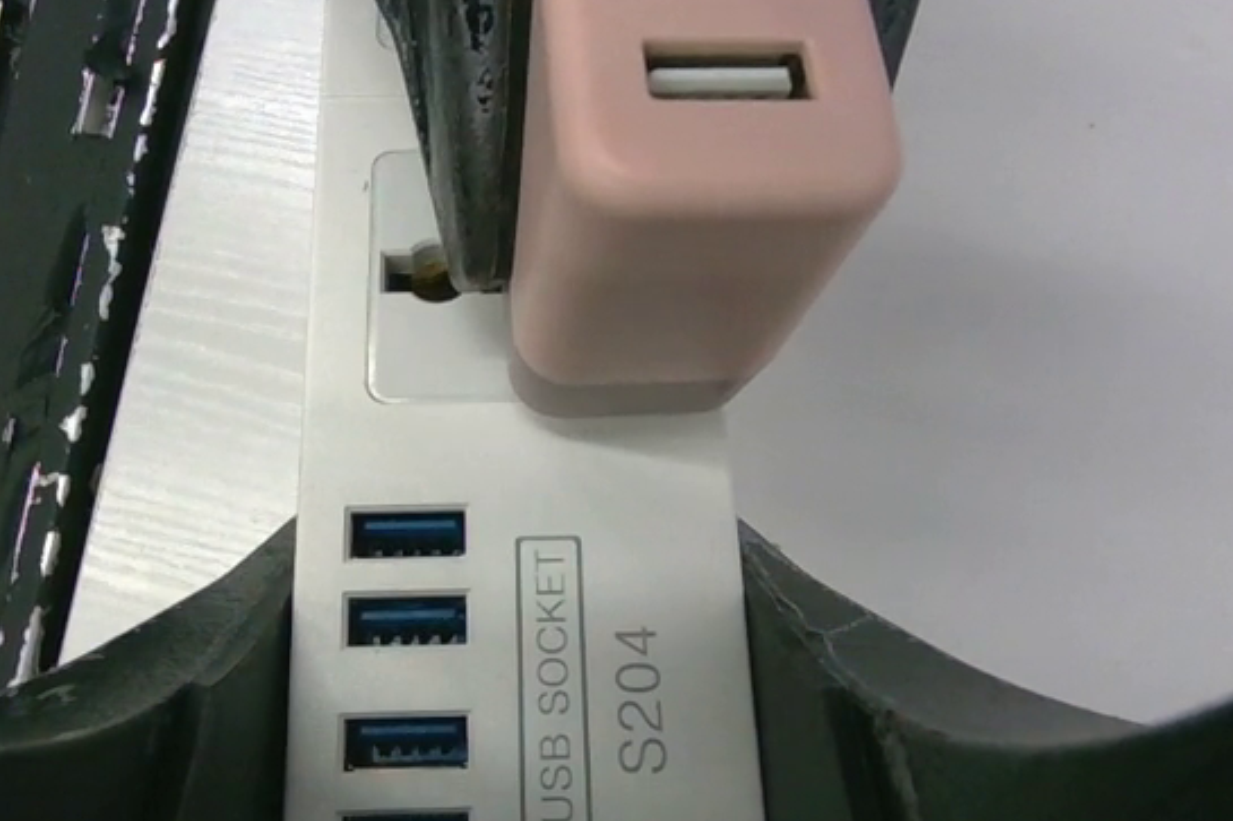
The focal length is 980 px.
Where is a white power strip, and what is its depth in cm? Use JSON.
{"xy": [523, 752], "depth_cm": 9.8}
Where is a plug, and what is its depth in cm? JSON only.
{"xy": [711, 143], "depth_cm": 6.8}
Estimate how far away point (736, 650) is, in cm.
10.3
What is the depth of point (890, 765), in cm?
6.4
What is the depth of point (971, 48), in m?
0.244
